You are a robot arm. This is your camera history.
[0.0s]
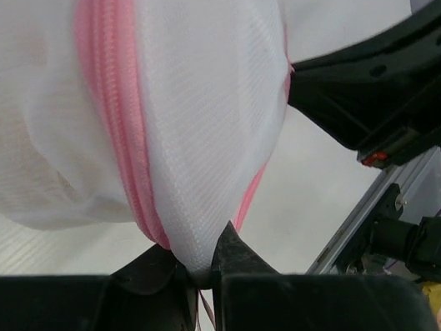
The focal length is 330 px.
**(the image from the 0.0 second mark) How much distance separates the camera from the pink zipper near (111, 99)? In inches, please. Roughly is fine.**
Roughly 4 inches.

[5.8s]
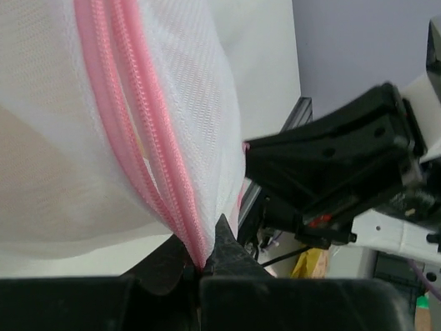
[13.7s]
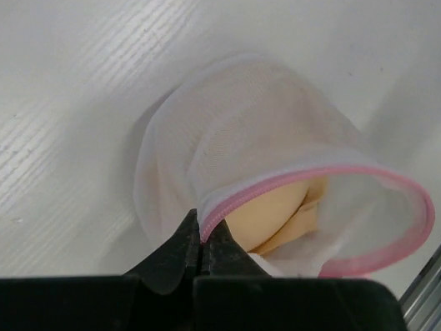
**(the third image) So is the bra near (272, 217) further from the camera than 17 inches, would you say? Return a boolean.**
false

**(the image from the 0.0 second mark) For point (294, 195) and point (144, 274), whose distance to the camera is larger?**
point (294, 195)

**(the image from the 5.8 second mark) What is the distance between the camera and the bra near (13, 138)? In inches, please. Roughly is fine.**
Approximately 8 inches.

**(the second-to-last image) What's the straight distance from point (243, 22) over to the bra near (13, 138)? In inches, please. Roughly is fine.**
Just about 13 inches.

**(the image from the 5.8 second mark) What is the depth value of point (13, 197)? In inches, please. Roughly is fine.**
8 inches.

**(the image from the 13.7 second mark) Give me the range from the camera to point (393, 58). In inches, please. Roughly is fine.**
The camera is 13 inches from point (393, 58).

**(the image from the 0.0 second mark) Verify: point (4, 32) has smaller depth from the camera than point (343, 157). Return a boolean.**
true

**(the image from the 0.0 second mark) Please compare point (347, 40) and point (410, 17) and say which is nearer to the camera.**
The nearer one is point (410, 17).

